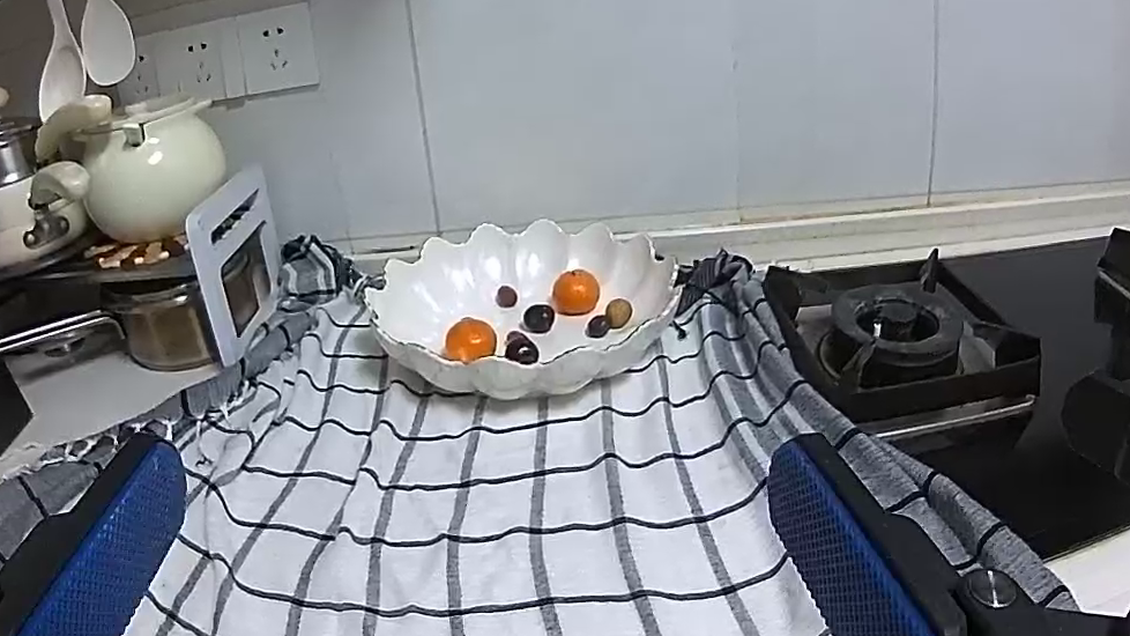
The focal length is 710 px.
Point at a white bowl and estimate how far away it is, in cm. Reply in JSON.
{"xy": [415, 300], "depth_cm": 69.1}
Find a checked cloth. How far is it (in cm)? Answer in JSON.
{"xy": [484, 560], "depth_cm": 41.2}
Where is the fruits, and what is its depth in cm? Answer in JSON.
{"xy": [537, 318], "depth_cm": 66.1}
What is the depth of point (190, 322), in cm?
66.4
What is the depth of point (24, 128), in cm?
65.0
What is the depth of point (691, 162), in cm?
74.8
